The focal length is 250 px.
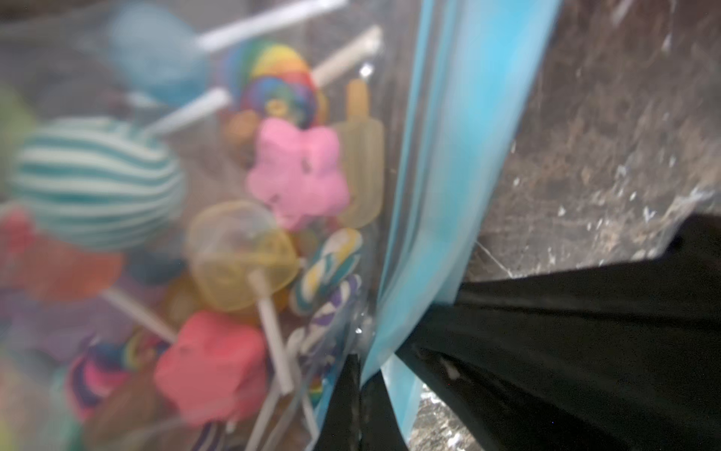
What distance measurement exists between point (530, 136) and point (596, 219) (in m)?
0.066

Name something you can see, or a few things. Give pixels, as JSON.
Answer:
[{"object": "blue zip strip", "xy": [449, 156]}]

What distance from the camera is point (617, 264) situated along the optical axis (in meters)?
0.062

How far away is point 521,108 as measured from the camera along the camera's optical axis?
0.094 m

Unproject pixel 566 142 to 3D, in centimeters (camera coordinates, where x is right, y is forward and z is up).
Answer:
(8.8, 10.6, 3.3)

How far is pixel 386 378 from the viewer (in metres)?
0.103

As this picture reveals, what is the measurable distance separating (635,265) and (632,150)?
0.098m

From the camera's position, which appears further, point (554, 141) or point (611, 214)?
point (611, 214)

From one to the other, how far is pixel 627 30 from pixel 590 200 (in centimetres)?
6.5

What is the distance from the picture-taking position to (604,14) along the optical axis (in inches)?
3.70

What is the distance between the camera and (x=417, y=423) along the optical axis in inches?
4.91

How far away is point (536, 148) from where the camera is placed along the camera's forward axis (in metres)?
0.101

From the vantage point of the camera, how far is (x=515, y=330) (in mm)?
58

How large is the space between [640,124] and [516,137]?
0.075m

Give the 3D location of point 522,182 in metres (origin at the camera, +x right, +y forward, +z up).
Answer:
(0.068, 0.104, 0.016)

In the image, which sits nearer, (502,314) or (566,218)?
(502,314)

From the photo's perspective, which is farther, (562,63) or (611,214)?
(611,214)

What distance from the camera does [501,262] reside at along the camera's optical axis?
0.113 metres
